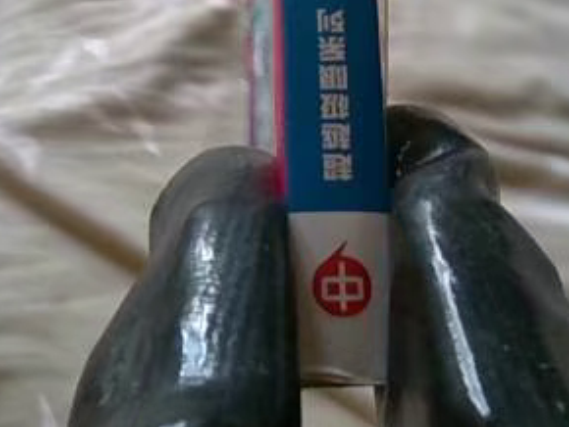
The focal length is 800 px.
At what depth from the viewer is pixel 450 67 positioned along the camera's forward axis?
34.8 centimetres

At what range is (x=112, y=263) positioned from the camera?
0.337 metres

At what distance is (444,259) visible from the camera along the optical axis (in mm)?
69

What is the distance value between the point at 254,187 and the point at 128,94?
315 mm

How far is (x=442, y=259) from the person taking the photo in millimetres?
69

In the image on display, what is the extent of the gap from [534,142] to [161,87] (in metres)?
0.177

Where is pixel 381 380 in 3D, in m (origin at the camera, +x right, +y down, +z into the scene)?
(0.009, 0.016, 0.077)

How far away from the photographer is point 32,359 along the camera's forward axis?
1.057ft

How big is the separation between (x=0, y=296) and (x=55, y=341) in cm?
3.6

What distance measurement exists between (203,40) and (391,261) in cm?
32.9

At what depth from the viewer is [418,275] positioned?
7.0cm

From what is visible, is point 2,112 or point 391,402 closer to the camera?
point 391,402

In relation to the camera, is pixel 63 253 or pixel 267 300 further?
pixel 63 253

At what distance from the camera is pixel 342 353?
7.7cm

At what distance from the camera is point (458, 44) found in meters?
0.355

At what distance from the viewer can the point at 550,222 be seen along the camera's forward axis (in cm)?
30.0

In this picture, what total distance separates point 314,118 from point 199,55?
12.43 inches

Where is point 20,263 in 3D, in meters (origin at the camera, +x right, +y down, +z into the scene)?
(-0.115, 0.021, 0.346)

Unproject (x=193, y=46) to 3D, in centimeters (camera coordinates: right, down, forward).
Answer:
(-4.6, -8.4, 38.9)

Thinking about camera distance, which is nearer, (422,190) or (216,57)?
(422,190)

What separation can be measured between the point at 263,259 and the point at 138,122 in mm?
314
